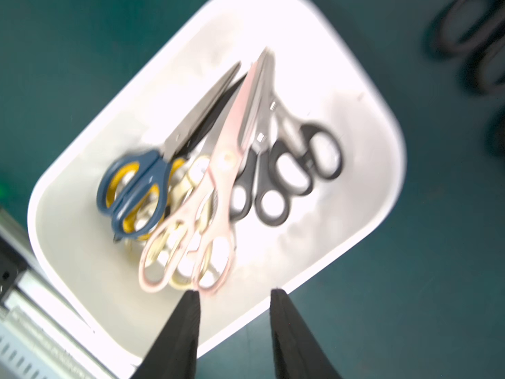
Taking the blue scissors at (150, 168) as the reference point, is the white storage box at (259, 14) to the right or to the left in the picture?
right

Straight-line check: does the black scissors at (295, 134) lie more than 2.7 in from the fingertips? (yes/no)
Yes

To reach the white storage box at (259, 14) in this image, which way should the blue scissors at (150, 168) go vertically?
up

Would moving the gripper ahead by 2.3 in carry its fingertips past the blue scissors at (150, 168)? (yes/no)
No

